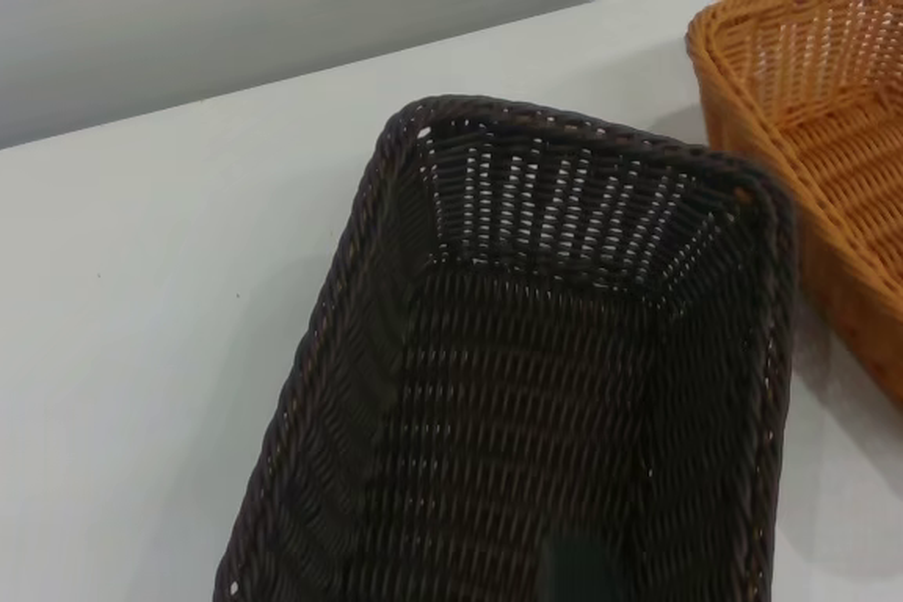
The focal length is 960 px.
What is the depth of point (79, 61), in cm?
62.7
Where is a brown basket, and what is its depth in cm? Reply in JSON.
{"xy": [823, 143], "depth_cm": 60.4}
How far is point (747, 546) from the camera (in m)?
0.374
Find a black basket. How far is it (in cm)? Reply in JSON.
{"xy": [558, 425], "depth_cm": 49.1}
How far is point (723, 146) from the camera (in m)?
0.560
